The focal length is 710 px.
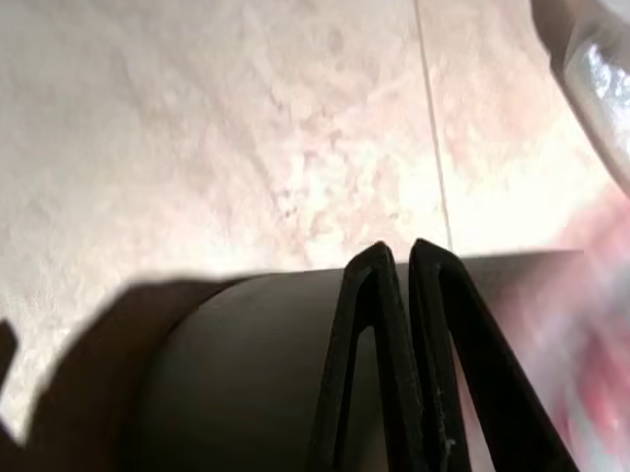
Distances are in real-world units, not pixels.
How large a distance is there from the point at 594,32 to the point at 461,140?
13.3cm

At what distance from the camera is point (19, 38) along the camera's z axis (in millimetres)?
403

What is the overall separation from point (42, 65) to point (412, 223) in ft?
0.817

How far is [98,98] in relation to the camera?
0.415 metres

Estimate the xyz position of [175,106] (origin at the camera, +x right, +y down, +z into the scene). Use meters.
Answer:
(-0.083, -0.076, 0.435)

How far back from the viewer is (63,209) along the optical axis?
1.290 ft

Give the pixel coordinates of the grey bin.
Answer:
(230, 388)

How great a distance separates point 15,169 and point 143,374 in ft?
0.421

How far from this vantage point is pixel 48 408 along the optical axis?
36.7cm

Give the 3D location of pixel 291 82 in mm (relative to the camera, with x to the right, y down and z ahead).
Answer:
(-15, -99, 473)

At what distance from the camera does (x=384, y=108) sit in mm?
502

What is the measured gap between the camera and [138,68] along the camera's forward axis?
43.0 cm

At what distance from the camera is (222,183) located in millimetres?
437

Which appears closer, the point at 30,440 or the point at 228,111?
the point at 30,440

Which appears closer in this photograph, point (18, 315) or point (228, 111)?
point (18, 315)

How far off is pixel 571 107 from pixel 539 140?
4.8cm

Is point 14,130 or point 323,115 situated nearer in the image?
point 14,130

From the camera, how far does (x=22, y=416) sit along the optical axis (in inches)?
14.21
